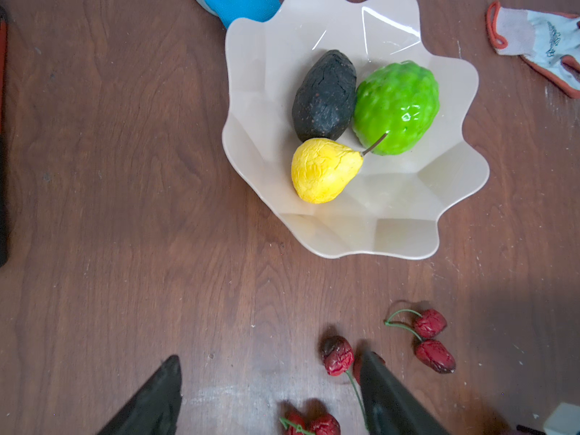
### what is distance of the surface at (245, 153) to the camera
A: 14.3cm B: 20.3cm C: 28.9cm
B: 20.3cm

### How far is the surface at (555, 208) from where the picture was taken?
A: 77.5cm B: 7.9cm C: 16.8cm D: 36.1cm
D: 36.1cm

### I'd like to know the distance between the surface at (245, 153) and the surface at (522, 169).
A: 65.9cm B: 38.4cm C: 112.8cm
B: 38.4cm

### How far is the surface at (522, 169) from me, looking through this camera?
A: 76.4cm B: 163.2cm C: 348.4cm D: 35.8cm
D: 35.8cm

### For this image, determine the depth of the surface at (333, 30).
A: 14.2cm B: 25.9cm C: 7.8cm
B: 25.9cm

